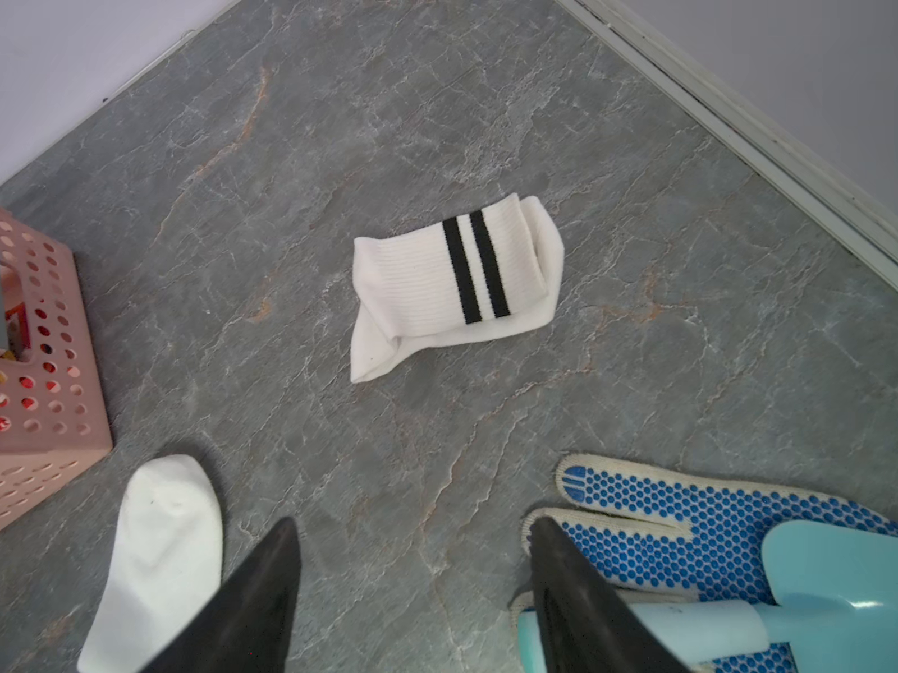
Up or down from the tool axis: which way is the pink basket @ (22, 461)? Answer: down
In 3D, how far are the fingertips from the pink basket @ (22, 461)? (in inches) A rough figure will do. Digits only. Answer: 11
